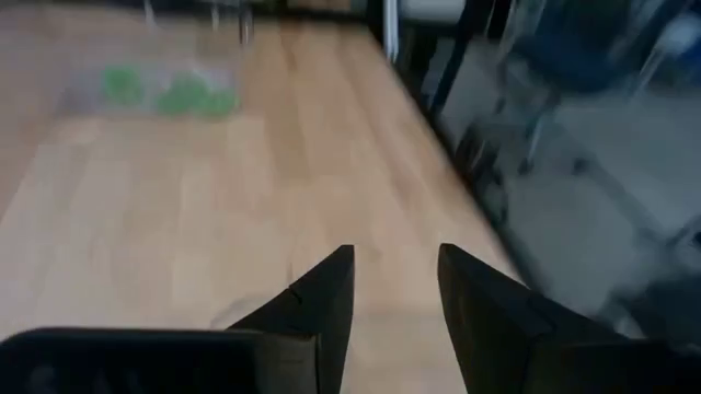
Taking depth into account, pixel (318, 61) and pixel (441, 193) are 33 cm apart.
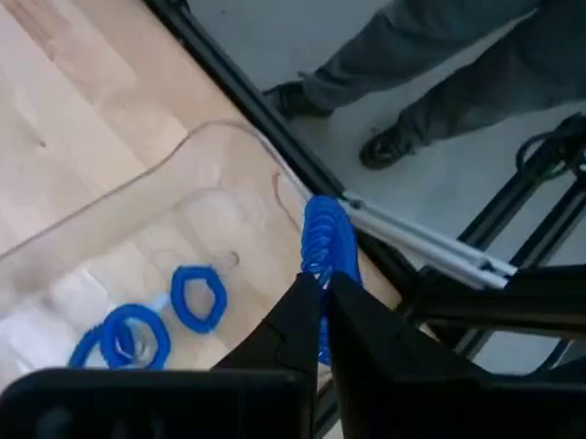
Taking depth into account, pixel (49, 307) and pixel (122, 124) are 16 cm apart.
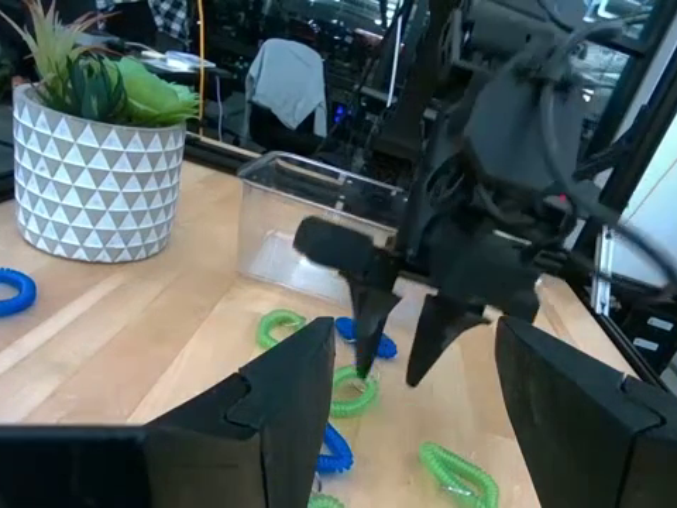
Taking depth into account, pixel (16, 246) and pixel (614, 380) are 47 cm apart.
